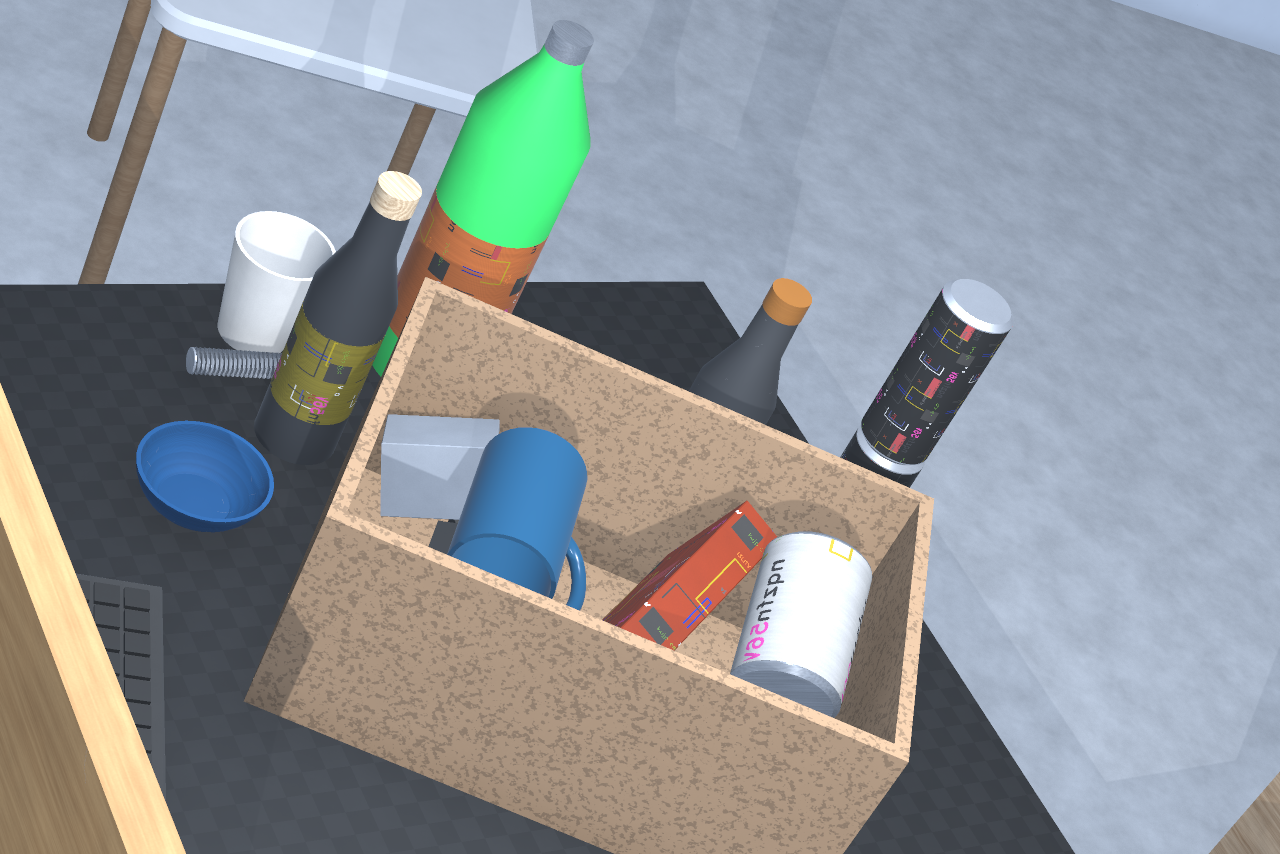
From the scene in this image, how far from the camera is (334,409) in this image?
1.685 metres

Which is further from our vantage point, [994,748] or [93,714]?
[994,748]

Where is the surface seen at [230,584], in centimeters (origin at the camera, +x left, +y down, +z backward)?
(26.9, 10.3, -160.5)

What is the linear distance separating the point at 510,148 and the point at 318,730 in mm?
421

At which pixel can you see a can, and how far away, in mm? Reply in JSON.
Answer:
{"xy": [936, 371], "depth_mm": 1643}

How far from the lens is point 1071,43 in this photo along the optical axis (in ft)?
14.554

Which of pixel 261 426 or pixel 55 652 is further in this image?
pixel 261 426

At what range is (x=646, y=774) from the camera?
151.9cm

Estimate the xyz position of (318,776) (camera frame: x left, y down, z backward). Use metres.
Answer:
(0.199, 0.216, -1.516)

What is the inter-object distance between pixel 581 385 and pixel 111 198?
1201mm

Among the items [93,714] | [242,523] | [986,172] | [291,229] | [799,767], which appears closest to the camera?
[93,714]

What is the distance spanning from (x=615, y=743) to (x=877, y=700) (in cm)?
17.8

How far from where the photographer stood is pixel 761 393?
1.718 metres

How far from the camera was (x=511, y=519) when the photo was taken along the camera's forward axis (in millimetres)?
1501

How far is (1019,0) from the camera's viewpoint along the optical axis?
14.704ft

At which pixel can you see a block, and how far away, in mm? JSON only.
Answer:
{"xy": [430, 464], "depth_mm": 1647}

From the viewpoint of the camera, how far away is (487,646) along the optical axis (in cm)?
147.6

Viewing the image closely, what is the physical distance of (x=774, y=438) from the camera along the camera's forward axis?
1.663 metres

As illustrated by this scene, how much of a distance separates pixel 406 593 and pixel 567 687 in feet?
0.377
